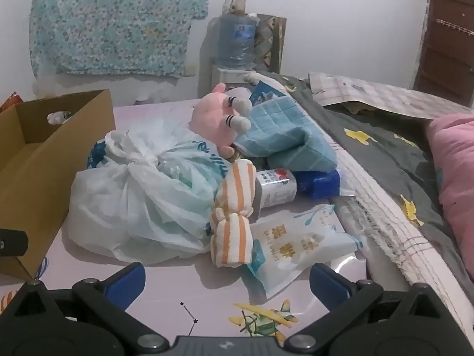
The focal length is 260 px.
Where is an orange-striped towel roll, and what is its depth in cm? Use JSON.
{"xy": [231, 239], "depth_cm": 26.7}
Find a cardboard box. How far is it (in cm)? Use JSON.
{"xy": [36, 158], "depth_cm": 25.3}
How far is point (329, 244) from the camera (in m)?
0.261
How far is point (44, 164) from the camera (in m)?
0.274
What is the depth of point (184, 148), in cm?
33.1
